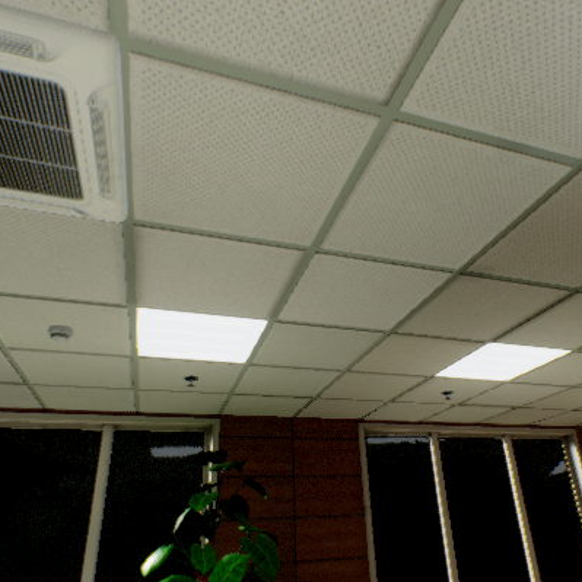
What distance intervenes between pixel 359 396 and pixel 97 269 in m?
3.56

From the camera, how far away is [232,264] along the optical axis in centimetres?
288

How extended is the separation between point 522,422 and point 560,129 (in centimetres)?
641

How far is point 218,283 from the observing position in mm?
3082

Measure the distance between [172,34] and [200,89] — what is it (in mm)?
214

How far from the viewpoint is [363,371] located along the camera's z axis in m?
4.70

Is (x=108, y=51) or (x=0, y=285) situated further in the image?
(x=0, y=285)

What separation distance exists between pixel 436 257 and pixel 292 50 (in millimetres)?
1584

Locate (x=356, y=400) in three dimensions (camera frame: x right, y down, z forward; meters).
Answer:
(0.83, 1.38, 5.67)

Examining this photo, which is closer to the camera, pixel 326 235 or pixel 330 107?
pixel 330 107

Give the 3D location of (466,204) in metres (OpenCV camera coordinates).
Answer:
(0.91, -0.44, 2.40)

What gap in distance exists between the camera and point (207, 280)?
3046mm

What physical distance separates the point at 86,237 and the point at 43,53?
1.13m

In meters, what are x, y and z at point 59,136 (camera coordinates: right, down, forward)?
(-0.90, -0.59, 1.94)

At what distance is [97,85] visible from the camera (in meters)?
1.75

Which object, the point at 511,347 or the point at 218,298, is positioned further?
the point at 511,347

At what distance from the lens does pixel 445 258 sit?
285 cm

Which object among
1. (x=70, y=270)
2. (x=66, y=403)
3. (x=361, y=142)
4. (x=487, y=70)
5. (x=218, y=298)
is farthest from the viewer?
(x=66, y=403)

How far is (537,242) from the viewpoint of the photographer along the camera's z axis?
271 cm

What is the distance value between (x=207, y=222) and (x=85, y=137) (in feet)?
2.37

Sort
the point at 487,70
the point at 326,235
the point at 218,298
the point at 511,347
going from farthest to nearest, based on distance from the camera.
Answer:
the point at 511,347
the point at 218,298
the point at 326,235
the point at 487,70

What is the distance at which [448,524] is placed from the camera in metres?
6.31

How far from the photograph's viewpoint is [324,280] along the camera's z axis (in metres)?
3.07
